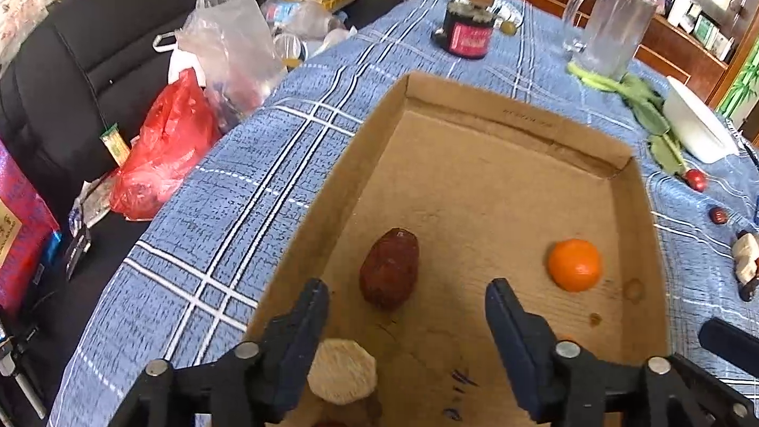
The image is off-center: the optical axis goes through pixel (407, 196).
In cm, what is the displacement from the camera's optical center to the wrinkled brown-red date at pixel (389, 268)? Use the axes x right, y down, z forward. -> [-0.9, 3.4, 15.7]
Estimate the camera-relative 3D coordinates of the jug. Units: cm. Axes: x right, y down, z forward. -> [25.7, -19.6, 34.4]
